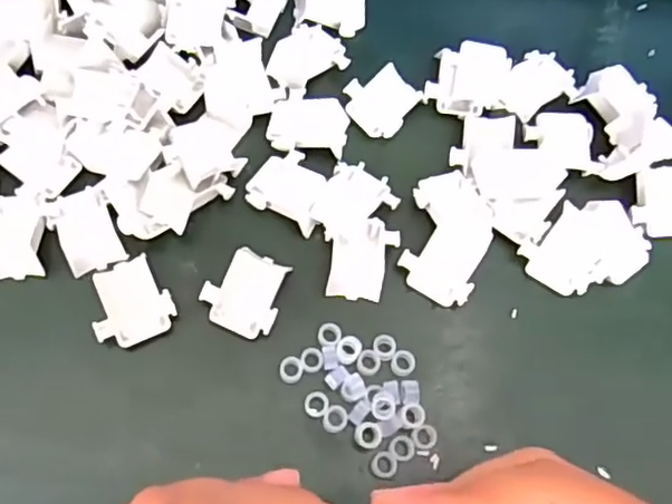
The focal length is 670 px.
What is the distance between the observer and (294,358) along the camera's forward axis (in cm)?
25.6

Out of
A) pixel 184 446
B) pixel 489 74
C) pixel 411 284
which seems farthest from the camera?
pixel 489 74

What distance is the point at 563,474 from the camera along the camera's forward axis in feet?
0.590

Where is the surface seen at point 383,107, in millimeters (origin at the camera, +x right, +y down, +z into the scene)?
(21, -64, 293)

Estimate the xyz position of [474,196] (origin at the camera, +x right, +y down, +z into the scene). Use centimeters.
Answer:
(5.7, -2.3, 28.0)

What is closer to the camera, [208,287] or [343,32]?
[208,287]

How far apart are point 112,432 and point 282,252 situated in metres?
0.092

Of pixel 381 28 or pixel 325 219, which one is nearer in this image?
pixel 325 219

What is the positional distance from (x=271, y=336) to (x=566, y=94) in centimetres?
17.3

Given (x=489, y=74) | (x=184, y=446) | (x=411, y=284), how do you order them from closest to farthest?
(x=184, y=446), (x=411, y=284), (x=489, y=74)

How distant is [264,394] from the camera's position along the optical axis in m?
0.251

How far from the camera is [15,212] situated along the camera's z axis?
0.857 ft

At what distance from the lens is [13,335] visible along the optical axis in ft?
0.834

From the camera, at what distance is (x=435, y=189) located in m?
0.282

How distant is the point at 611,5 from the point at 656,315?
157mm

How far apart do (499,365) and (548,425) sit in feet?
0.089

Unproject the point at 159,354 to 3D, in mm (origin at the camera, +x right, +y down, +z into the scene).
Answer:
(-67, 38, 253)

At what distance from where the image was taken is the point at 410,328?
266 millimetres

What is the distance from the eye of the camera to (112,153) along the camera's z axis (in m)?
0.267

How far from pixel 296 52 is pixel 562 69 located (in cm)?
12.1

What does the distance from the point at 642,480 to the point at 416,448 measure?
0.083m

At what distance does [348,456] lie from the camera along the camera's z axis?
0.249 meters
